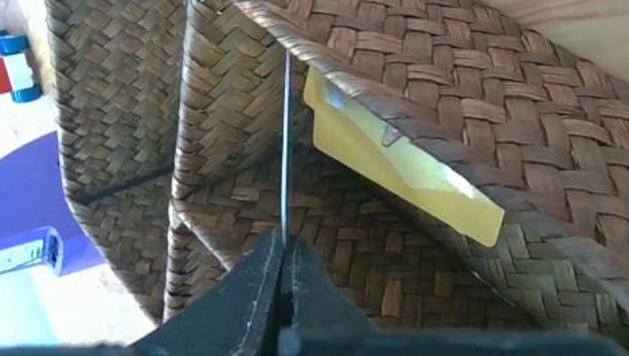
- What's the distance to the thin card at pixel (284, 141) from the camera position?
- The camera sees the thin card at pixel (284, 141) at a depth of 232 mm.
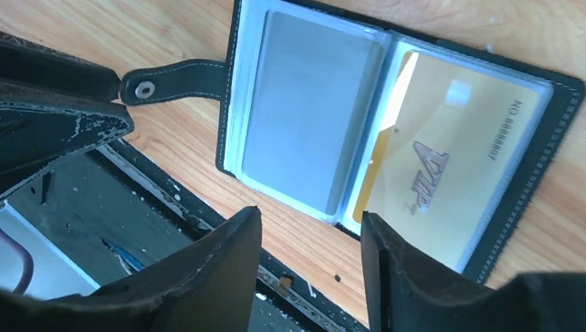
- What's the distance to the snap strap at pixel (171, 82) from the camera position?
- The camera sees the snap strap at pixel (171, 82) at a depth of 195 mm.
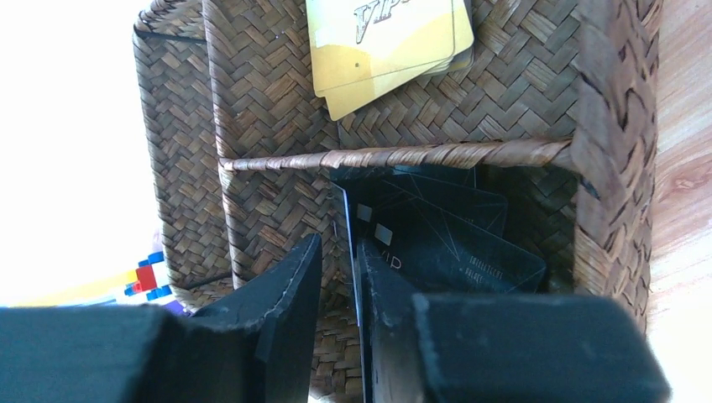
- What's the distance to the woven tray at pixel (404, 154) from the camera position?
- The camera sees the woven tray at pixel (404, 154) at a depth of 97 mm.
